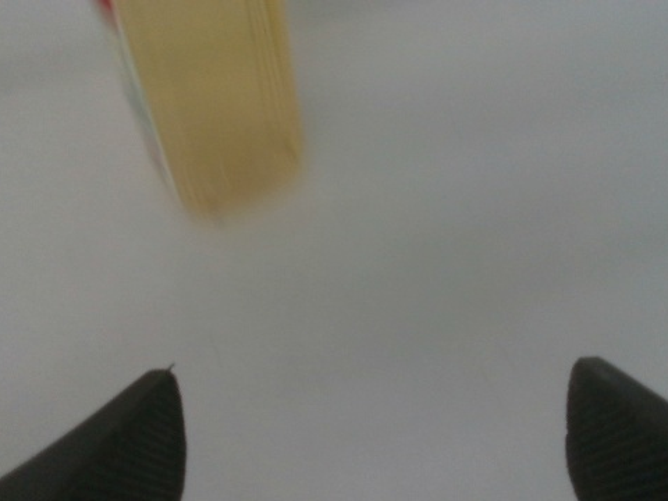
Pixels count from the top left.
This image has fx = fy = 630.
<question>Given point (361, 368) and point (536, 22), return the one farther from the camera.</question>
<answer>Point (536, 22)</answer>
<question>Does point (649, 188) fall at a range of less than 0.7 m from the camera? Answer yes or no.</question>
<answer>Yes</answer>
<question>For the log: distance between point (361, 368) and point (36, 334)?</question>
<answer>Around 0.125 m</answer>
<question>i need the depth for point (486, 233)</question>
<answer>Around 0.278 m</answer>
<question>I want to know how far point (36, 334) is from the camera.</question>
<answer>Around 0.246 m</answer>
